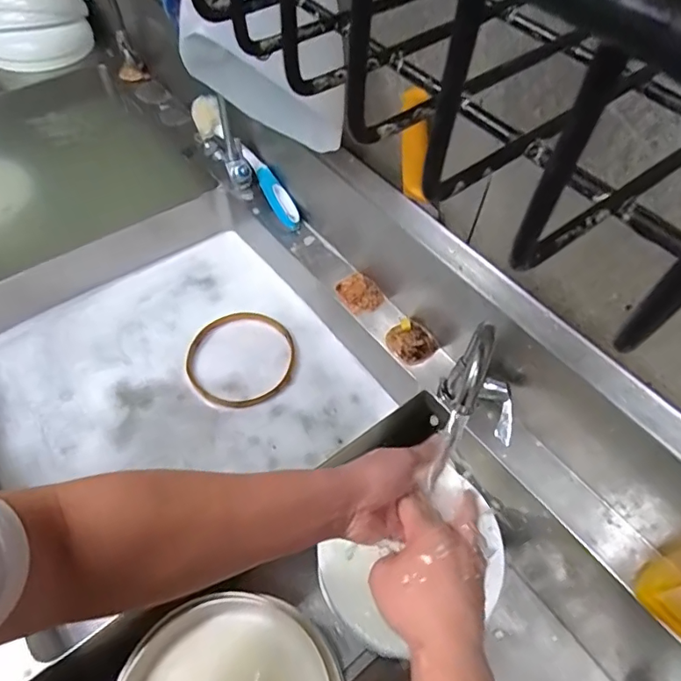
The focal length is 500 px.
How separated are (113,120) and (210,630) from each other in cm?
107.4

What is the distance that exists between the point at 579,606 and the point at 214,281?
765 millimetres

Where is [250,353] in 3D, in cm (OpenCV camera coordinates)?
(-14.4, 2.0, 79.9)

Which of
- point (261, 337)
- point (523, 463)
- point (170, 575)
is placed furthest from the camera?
point (261, 337)

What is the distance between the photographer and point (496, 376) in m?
0.624

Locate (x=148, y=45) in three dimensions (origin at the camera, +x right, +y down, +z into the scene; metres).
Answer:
(-0.400, -0.616, 1.041)

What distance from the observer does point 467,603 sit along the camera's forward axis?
1.248 ft

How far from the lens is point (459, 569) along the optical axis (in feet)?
1.317

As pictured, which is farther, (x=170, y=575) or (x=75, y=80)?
(x=75, y=80)

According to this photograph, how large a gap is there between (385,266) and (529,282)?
28.7 centimetres

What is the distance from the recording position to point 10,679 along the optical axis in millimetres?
464

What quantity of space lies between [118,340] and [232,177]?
334 mm

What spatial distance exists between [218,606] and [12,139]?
3.777 ft

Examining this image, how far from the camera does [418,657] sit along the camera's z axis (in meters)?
0.359

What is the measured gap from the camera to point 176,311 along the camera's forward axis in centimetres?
85.3

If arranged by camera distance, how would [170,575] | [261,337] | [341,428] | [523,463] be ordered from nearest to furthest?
1. [170,575]
2. [523,463]
3. [341,428]
4. [261,337]

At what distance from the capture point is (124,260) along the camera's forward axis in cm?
87.1

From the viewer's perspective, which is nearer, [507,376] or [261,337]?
[507,376]

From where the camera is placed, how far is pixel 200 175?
1.200 meters

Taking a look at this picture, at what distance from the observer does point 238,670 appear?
1.790ft

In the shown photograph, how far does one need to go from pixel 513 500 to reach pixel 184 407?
0.517 metres

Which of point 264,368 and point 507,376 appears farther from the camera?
point 264,368

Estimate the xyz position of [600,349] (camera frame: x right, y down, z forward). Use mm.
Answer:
(266, 9, 510)
